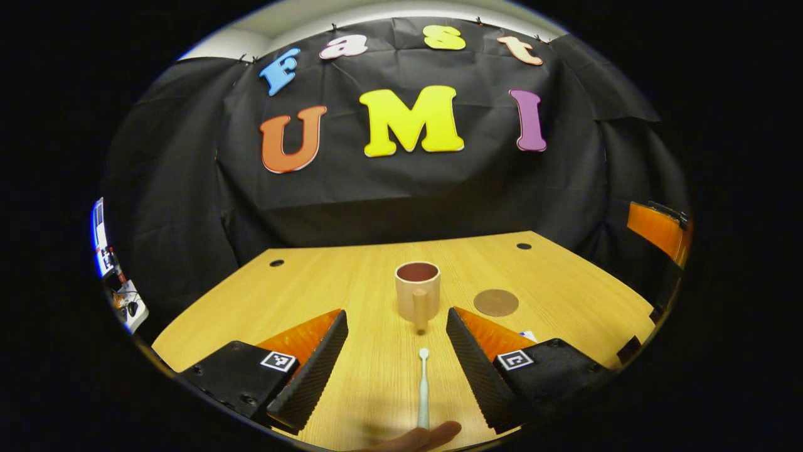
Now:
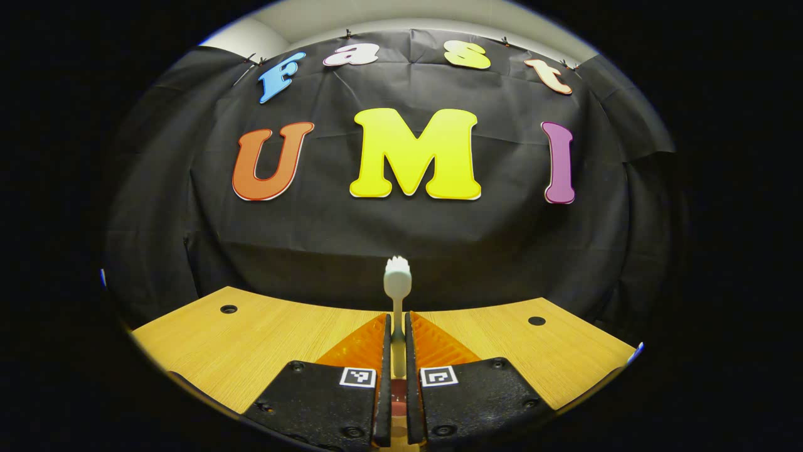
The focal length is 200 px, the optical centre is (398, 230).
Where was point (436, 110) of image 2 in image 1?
[423, 87]
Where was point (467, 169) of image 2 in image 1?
[451, 129]
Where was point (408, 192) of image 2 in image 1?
[408, 149]
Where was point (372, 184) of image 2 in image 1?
[381, 146]
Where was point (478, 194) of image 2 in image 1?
[462, 146]
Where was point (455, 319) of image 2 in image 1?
[458, 246]
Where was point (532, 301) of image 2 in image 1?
[522, 233]
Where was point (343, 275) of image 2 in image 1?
[368, 216]
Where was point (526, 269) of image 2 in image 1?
[510, 204]
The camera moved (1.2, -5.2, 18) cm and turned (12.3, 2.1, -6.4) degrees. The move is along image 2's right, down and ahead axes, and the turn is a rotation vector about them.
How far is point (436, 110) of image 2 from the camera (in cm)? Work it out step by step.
Match in image 1: (423, 87)
Lens distortion: too large to triangulate
Estimated depth ≈ 47.7 cm
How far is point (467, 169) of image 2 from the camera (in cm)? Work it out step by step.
Match in image 1: (451, 129)
Lens distortion: too large to triangulate
Estimated depth ≈ 47.8 cm
